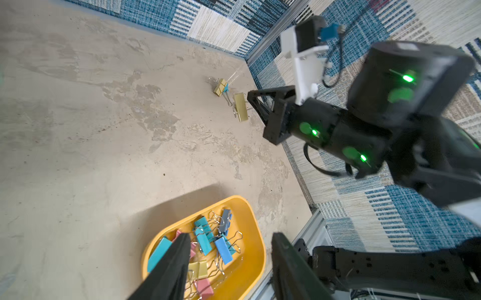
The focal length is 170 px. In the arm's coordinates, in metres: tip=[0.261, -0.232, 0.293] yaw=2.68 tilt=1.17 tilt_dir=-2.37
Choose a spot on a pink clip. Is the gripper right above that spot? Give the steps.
Pink clip: at (204, 289)
Going straight down, the gripper lands at: (128, 254)
Error right in the image ≈ 0.140 m
Error up in the image ≈ -0.049 m
Image right, in the arm's axes = (cos(yaw), sin(yaw)) = (cos(2.68), sin(2.68)) = (-0.895, 0.445)
Image up, in the arm's axes = (-sin(yaw), cos(yaw)) = (-0.445, -0.895)
Move = error right * image right + error up * image up = 0.140 * (-0.895, 0.445) + (-0.049) * (-0.445, -0.895) = (-0.103, 0.106) m
New position = tip + move = (0.261, -0.232) + (-0.103, 0.106) = (0.158, -0.126) m
Distance to move = sqrt((-0.103)^2 + 0.106^2) = 0.148 m
Lined up (within 0.02 m)? 0.148 >= 0.02, so no
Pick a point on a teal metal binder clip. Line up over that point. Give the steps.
Teal metal binder clip: at (204, 245)
Going straight down, the gripper lands at: (128, 254)
Error right in the image ≈ 0.127 m
Error up in the image ≈ 0.017 m
Image right, in the arm's axes = (cos(yaw), sin(yaw)) = (cos(2.68), sin(2.68)) = (-0.895, 0.445)
Image up, in the arm's axes = (-sin(yaw), cos(yaw)) = (-0.445, -0.895)
Move = error right * image right + error up * image up = 0.127 * (-0.895, 0.445) + 0.017 * (-0.445, -0.895) = (-0.121, 0.041) m
New position = tip + move = (0.261, -0.232) + (-0.121, 0.041) = (0.140, -0.191) m
Distance to move = sqrt((-0.121)^2 + 0.041^2) = 0.128 m
Already lined up (within 0.02 m)? 0.128 >= 0.02, so no
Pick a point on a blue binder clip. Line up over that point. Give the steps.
Blue binder clip: at (221, 245)
Going straight down, the gripper lands at: (128, 254)
Error right in the image ≈ 0.162 m
Error up in the image ≈ 0.018 m
Image right, in the arm's axes = (cos(yaw), sin(yaw)) = (cos(2.68), sin(2.68)) = (-0.895, 0.445)
Image up, in the arm's axes = (-sin(yaw), cos(yaw)) = (-0.445, -0.895)
Move = error right * image right + error up * image up = 0.162 * (-0.895, 0.445) + 0.018 * (-0.445, -0.895) = (-0.153, 0.056) m
New position = tip + move = (0.261, -0.232) + (-0.153, 0.056) = (0.108, -0.176) m
Distance to move = sqrt((-0.153)^2 + 0.056^2) = 0.163 m
Already lined up (within 0.02 m)? 0.163 >= 0.02, so no
